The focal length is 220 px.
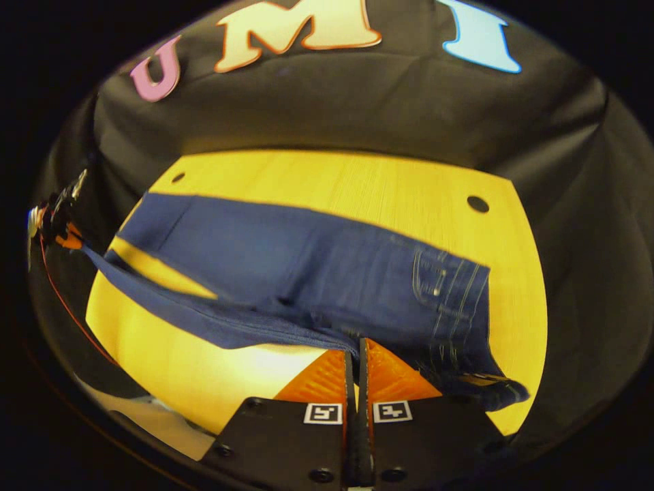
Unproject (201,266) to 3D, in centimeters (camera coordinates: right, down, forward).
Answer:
(-22.9, 4.0, 34.9)

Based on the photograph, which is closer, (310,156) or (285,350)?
(285,350)

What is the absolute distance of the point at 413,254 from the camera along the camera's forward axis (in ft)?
1.05

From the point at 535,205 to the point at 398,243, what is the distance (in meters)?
0.53

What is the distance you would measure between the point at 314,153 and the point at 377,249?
343 mm

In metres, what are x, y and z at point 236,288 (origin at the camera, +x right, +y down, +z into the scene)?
(-0.145, 0.074, 0.318)

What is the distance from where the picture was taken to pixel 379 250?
0.33m

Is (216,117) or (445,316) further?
(216,117)

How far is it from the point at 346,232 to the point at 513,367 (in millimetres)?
380

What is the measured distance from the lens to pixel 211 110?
418 millimetres

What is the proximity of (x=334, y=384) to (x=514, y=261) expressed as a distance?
396mm

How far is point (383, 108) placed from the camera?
0.36 m

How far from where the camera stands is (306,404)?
0.223ft

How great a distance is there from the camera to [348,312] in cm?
28.0

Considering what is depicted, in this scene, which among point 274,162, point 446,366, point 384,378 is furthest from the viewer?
point 274,162

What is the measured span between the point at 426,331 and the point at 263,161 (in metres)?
0.56

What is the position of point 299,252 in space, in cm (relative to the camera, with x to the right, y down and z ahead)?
(-4.4, 1.3, 34.1)

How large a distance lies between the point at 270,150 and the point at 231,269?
39.8 cm

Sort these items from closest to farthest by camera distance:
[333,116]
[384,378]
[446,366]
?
[384,378]
[446,366]
[333,116]

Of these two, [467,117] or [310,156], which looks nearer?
[467,117]

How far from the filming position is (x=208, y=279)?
0.33 meters

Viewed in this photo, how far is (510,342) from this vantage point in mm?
213

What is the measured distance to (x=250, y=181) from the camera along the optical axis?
0.49 metres
